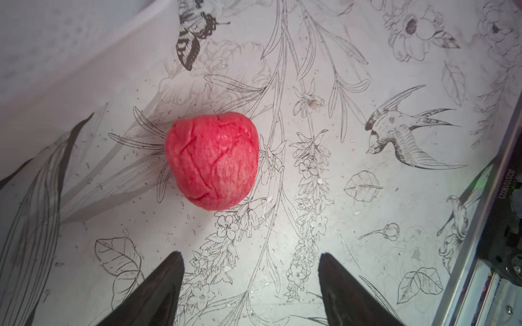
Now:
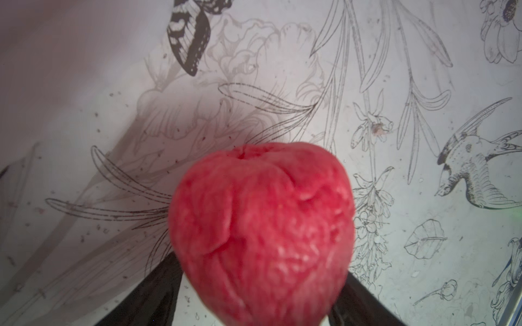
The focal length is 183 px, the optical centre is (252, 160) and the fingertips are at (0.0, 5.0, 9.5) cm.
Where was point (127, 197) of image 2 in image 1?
[150, 135]
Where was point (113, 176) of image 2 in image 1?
[143, 123]
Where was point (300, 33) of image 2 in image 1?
[253, 46]
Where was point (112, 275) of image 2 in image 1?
[139, 181]
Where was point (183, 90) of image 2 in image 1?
[183, 78]
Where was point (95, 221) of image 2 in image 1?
[132, 148]
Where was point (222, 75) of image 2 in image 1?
[206, 70]
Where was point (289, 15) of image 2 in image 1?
[246, 37]
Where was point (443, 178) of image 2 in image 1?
[372, 140]
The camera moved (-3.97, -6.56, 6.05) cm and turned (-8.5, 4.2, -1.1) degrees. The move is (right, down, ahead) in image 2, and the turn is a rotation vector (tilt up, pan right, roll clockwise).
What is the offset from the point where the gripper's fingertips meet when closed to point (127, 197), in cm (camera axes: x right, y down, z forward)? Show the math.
Same point in image 1: (150, 135)
Lens distortion: small
With the camera's turn undone = (150, 135) rotated by (8.5, -4.2, 1.1) degrees = (129, 102)
Parallax in y = 102 - 197 = -95 px
Pixels from centre = 102 - 160 = -58 px
Depth = (focal length · move down - pixels from centre · move ahead) / parallax = (183 · (-6.56) - (-58) · 6.05) / (-95) = (-1200.48 - (-350.9)) / (-95) = -849.58 / (-95) = 8.9 cm
Right of the camera = (x - centre x) · depth / focal length = (127 - 252) · 8.9 / 183 = -6.1 cm
Down from the camera = (y - centre y) · depth / focal length = (197 - 160) · 8.9 / 183 = 1.8 cm
From the fingertips = (right, down, depth) - fingertips = (-6.1, 1.8, 8.9) - (0.0, 5.0, 9.5) = (-6.1, -3.2, -0.6) cm
Between the fingers? no
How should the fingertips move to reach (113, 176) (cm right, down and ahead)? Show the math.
Same point in image 1: (143, 123)
Lens distortion: small
With the camera's turn undone = (143, 123) rotated by (8.5, -4.2, 1.1) degrees = (120, 89)
Parallax in y = 89 - 176 = -87 px
Pixels from centre = 89 - 160 = -71 px
Depth = (focal length · move down - pixels from centre · move ahead) / parallax = (183 · (-6.56) - (-71) · 6.05) / (-87) = (-1200.48 - (-429.55)) / (-87) = -770.93 / (-87) = 8.9 cm
Right of the camera = (x - centre x) · depth / focal length = (113 - 252) · 8.9 / 183 = -6.8 cm
Down from the camera = (y - centre y) · depth / focal length = (176 - 160) · 8.9 / 183 = 0.8 cm
From the fingertips = (right, down, depth) - fingertips = (-6.8, 0.8, 8.9) - (0.0, 5.0, 9.5) = (-6.8, -4.2, -0.6) cm
Between the fingers? no
